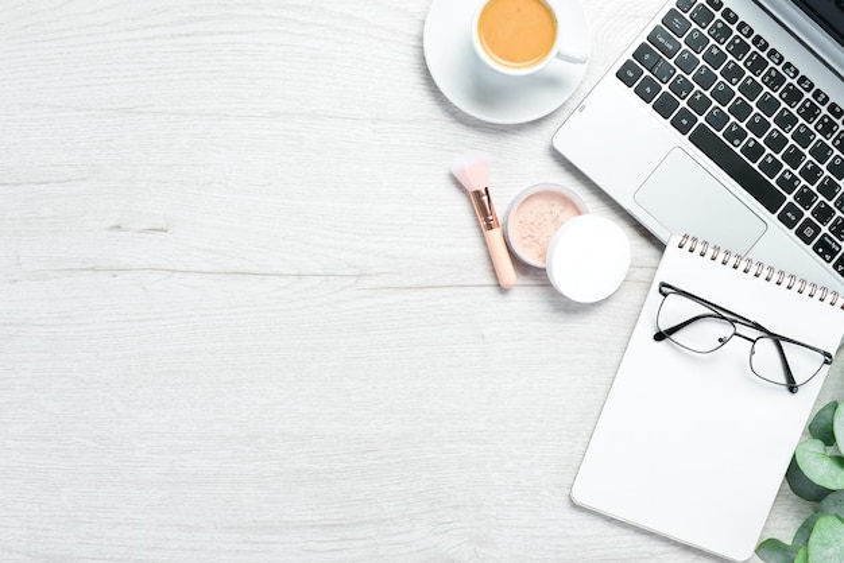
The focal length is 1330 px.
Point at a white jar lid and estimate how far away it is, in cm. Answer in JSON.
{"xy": [588, 259], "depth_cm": 104.0}
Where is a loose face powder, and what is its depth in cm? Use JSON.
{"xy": [539, 220], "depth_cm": 106.7}
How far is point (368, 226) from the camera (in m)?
1.061
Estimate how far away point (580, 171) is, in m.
1.059
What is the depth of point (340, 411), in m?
1.061
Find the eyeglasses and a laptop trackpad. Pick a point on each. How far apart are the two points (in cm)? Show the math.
Eyeglasses: pixel (721, 329), depth ~ 104.7 cm
Laptop trackpad: pixel (697, 205), depth ~ 104.4 cm
Difference in the image plane ~ 9.9 cm
Depth difference = 104.7 - 104.4 = 0.3 cm
Total distance = sqrt(difference in the image plane**2 + depth difference**2) = sqrt(9.9**2 + 0.3**2) = 9.9 cm
